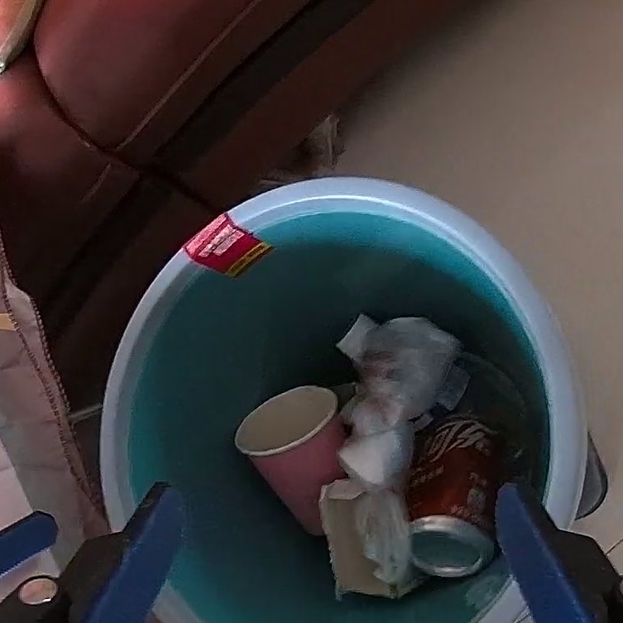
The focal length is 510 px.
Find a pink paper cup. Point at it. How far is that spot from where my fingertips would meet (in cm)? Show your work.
Where the fingertips would meet: at (345, 499), depth ≈ 12.9 cm
Pink paper cup: at (294, 452), depth ≈ 30.3 cm
Forward = object depth - fingertip depth = 30.3 - 12.9 = 17.4 cm
Right of the fingertips ≈ -2.9 cm
Down from the fingertips ≈ 2.0 cm
Distance = √(forward² + right² + down²) = √(17.4² + (-2.9)² + 2.0²) = 17.8 cm
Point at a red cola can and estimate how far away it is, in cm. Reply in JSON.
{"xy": [451, 496], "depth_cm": 26.8}
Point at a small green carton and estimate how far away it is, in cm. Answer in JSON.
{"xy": [361, 535], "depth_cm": 27.3}
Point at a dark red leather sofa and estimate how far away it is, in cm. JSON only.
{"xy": [216, 16], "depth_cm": 40.6}
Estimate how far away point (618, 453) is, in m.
0.511
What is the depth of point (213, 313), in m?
0.282
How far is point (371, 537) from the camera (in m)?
0.271
